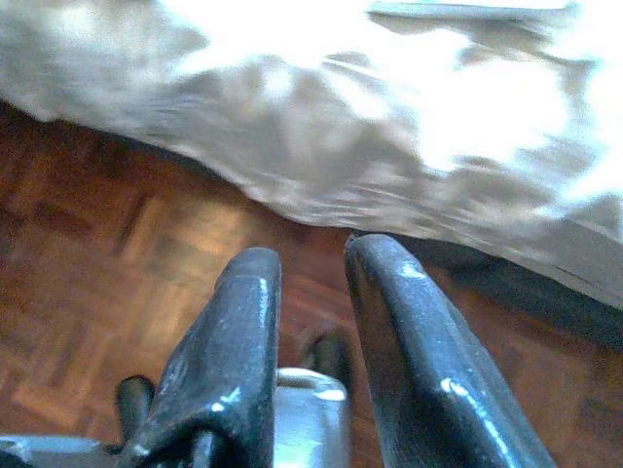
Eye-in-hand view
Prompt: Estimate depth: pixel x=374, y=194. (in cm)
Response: 37.3

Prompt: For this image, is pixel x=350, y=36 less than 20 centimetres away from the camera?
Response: no

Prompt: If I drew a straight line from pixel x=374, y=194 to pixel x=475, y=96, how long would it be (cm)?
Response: 12.8

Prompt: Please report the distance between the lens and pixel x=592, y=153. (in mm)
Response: 268

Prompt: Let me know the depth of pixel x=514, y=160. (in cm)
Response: 28.6

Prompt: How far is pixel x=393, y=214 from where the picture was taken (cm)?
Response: 39.2

